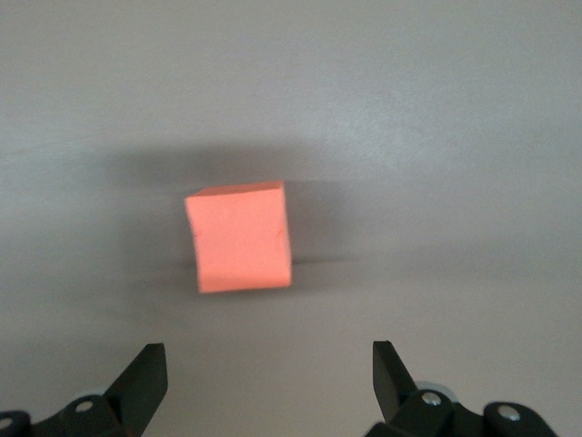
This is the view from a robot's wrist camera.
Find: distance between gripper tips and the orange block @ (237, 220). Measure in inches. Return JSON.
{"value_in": 3.6}
